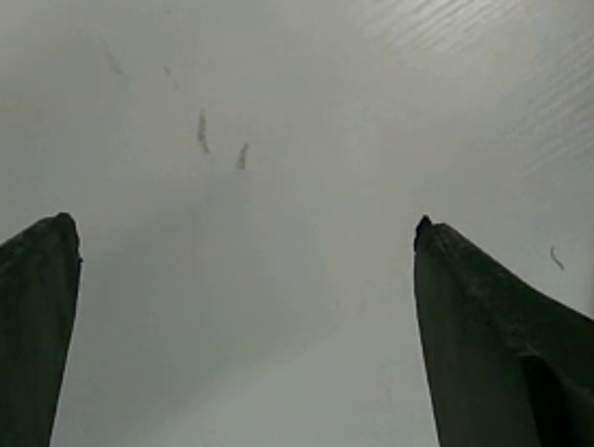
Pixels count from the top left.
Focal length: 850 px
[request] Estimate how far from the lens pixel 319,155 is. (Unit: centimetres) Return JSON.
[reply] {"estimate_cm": 30.4}
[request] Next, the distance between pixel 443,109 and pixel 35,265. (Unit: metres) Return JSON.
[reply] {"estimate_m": 0.204}
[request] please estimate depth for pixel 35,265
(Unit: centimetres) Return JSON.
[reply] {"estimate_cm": 12.3}
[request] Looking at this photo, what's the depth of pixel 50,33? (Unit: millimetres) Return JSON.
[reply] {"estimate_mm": 294}
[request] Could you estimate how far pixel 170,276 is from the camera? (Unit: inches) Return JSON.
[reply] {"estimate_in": 12.4}
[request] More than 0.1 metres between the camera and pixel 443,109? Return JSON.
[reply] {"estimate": true}
